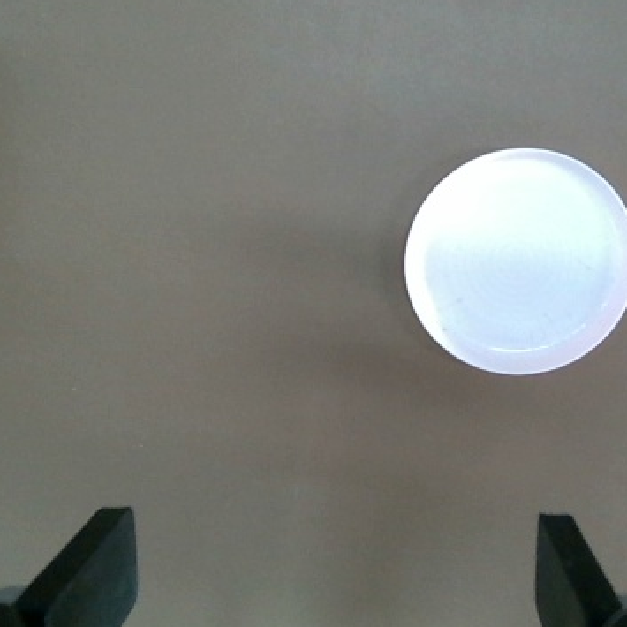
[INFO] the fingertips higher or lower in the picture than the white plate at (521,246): lower
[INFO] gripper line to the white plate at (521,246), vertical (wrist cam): 4.1 centimeters up
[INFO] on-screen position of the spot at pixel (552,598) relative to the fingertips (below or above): below
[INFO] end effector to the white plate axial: 40.4 centimeters
